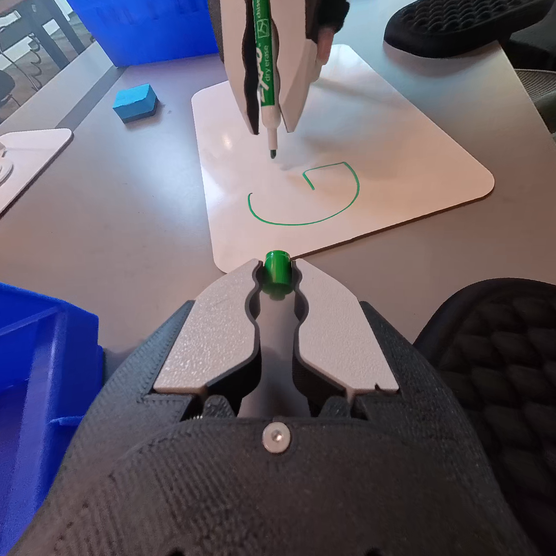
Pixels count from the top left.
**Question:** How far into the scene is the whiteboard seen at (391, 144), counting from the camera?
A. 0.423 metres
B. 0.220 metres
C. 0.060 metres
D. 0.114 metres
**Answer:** B.

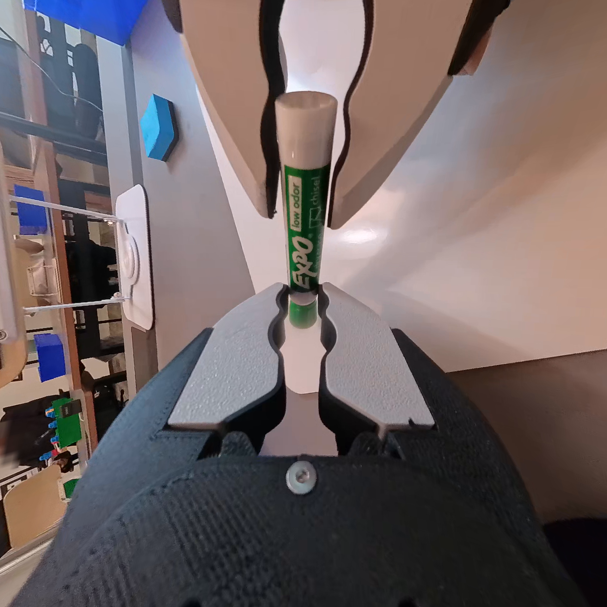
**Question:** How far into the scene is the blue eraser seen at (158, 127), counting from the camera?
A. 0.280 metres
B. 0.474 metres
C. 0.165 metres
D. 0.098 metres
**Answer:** A.

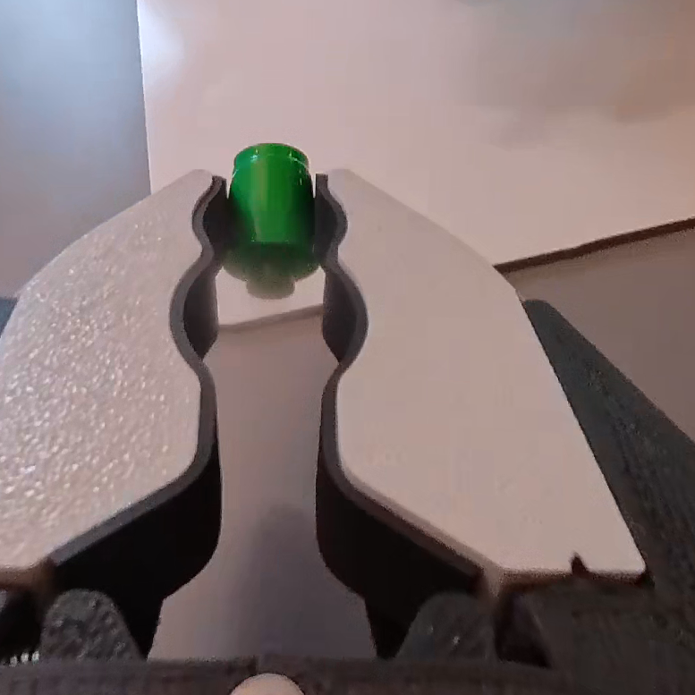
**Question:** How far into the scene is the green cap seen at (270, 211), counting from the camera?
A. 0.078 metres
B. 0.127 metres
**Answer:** B.

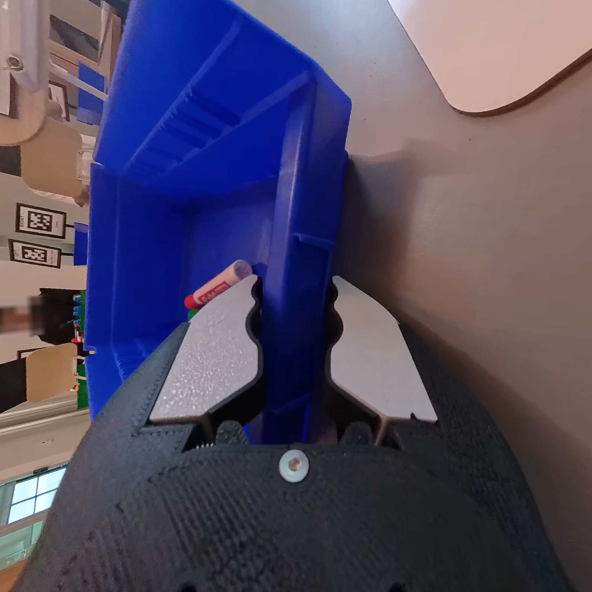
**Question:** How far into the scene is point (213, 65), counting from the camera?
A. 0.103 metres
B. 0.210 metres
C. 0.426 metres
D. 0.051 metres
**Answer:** A.

